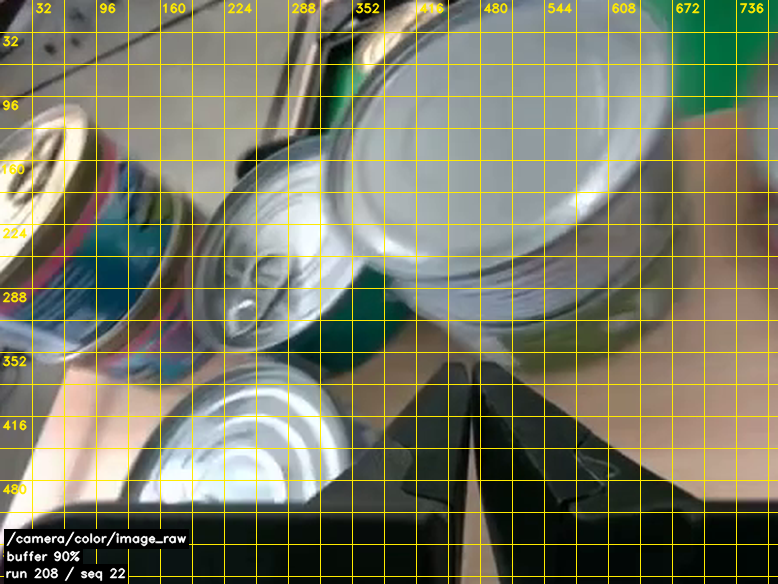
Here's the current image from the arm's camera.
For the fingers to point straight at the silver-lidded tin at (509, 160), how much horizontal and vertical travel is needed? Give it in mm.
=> right: 9, then up: 40
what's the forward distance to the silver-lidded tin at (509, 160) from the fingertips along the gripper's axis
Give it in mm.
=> 24
